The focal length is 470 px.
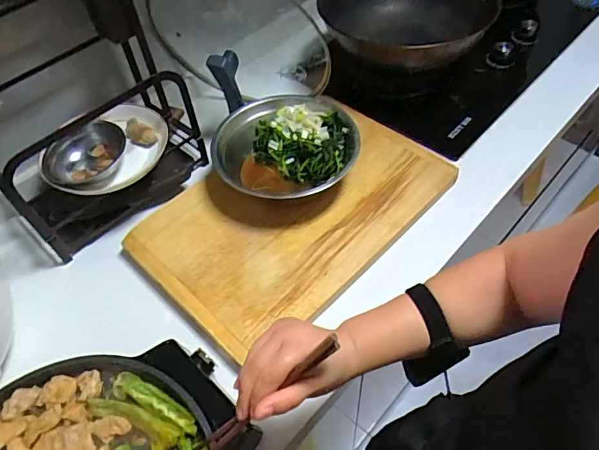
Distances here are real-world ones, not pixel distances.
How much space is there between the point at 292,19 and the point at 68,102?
1.505 ft

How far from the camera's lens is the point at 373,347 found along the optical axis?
17.63 inches

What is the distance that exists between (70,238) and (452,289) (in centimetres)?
61.0

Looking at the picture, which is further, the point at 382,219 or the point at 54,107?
the point at 54,107

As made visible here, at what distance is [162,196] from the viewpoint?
2.612 ft

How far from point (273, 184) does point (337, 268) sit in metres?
0.183

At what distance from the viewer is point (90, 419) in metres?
0.548

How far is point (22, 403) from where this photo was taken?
0.560 metres

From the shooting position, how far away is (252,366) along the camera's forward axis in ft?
1.392

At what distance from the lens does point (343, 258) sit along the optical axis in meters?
0.703

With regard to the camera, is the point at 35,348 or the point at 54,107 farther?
the point at 54,107

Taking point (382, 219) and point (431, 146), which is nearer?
point (382, 219)

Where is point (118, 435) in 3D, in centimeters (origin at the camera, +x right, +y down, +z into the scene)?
(-20.6, 24.0, 54.0)

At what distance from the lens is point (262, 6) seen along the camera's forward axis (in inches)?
34.17

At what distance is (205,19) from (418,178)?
48.6 centimetres

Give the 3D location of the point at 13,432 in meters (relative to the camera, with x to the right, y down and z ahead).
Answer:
(-0.329, 0.239, 0.544)

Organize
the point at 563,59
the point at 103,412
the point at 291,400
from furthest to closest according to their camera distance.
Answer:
the point at 563,59 → the point at 103,412 → the point at 291,400

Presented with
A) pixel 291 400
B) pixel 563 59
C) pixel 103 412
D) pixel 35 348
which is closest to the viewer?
pixel 291 400

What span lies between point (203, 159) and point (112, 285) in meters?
0.281

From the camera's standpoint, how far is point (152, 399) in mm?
553

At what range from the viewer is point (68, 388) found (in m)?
0.572

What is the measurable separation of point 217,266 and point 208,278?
0.077 feet

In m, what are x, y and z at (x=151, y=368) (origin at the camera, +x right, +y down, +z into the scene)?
(-0.179, 0.173, 0.570)
